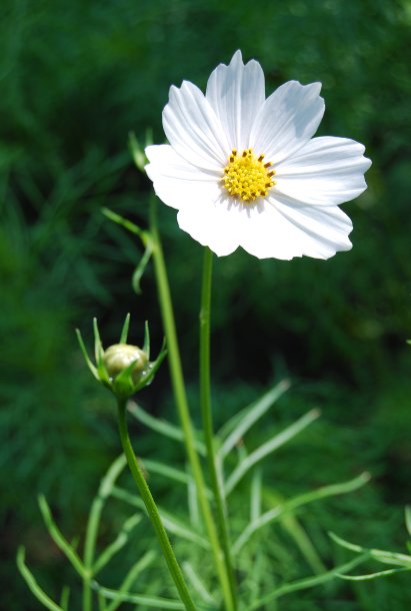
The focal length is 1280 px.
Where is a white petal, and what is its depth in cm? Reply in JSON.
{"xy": [298, 232], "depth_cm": 38.6}
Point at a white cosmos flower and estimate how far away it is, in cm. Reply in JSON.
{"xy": [256, 167], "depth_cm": 39.5}
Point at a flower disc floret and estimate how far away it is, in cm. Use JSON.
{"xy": [247, 176], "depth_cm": 39.8}
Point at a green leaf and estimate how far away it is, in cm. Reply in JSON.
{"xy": [297, 504], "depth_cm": 45.1}
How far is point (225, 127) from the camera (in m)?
0.397
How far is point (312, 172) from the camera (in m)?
0.395
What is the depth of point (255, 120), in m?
0.395
